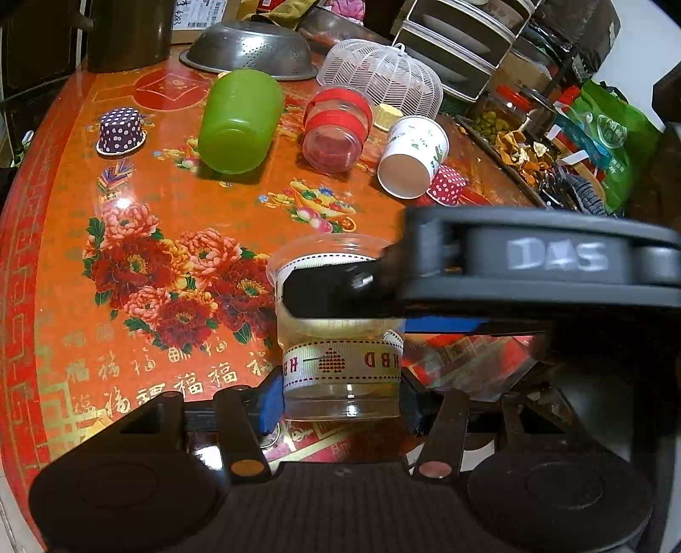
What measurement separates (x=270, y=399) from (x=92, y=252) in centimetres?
16.0

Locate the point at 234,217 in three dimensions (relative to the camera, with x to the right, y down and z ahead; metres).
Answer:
(-0.078, -0.061, 0.217)

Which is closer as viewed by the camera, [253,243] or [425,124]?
[253,243]

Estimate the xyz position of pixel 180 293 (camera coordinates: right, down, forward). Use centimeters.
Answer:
(-9.5, -0.5, 17.1)

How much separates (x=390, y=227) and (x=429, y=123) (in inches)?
5.10

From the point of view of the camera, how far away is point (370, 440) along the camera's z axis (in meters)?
0.17

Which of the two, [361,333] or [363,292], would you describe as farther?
[361,333]

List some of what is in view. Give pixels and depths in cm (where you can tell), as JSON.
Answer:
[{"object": "red-banded clear jar", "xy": [336, 126]}, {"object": "white paper cup", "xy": [412, 157], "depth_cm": 25.6}, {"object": "white basket", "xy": [380, 79], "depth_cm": 37.9}, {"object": "metal colander", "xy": [251, 51], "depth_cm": 35.5}, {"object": "red flowered table", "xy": [127, 323], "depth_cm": 14.9}, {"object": "green cup", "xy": [240, 120], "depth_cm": 19.7}]

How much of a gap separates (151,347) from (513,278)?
0.17m

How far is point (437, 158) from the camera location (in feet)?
0.91

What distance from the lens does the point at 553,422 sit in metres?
0.07

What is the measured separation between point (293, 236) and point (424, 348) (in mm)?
124

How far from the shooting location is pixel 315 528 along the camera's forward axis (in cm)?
4.2

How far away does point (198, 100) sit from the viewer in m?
0.30

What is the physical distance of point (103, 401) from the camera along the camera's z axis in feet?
0.40

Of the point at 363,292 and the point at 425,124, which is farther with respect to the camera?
the point at 425,124

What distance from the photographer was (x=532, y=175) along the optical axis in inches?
19.08

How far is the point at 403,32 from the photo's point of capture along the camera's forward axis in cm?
48.5
